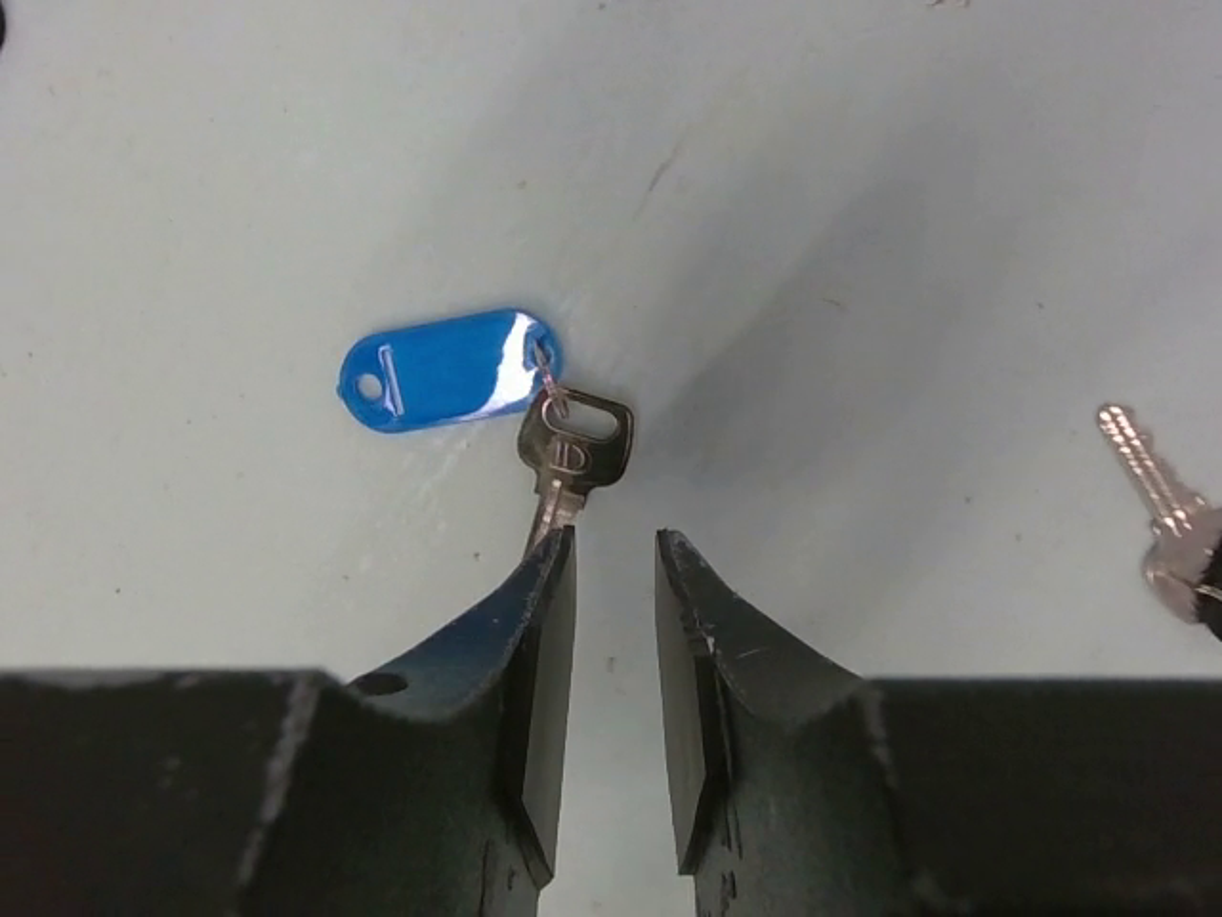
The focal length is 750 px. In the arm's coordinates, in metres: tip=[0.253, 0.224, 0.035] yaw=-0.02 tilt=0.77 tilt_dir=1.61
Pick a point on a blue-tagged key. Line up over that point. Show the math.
Blue-tagged key: pixel (573, 449)
Going straight down, the gripper lands at: (619, 528)
Error right in the picture ≈ -0.009 m
Error up in the picture ≈ 0.019 m
Picture right, in the arm's axes = (cos(yaw), sin(yaw)) = (cos(-0.02), sin(-0.02)) = (1.000, -0.020)
Picture up, in the arm's axes = (-sin(yaw), cos(yaw)) = (0.020, 1.000)
Move = error right × picture right + error up × picture up = -0.009 × (1.000, -0.020) + 0.019 × (0.020, 1.000) = (-0.009, 0.019) m
New position = tip + move = (0.253, 0.224) + (-0.009, 0.019) = (0.244, 0.243) m
Length of the move = √((-0.009)² + 0.019²) = 0.021 m
Already lined up (within 0.02 m)? 0.021 ≥ 0.02, so no
